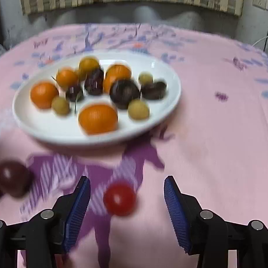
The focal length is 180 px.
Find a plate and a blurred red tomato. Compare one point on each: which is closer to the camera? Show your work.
Plate: at (156, 116), depth ≈ 18.8 cm
Blurred red tomato: at (119, 199), depth ≈ 14.1 cm
Comparison: 14.1 < 18.8
Closer to the camera: blurred red tomato
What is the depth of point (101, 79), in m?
0.28
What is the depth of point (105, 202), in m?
0.14
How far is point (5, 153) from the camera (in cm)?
20.2
